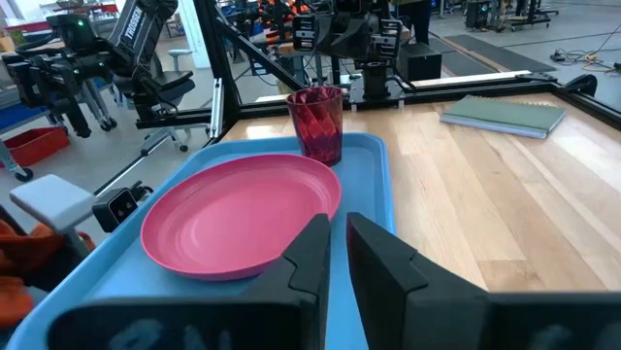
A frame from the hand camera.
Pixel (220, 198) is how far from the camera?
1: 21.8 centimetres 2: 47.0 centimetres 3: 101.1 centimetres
2
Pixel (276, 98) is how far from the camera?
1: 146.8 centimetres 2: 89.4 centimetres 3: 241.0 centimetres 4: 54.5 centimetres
2
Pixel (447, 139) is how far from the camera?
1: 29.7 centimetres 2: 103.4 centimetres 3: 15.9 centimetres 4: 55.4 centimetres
4
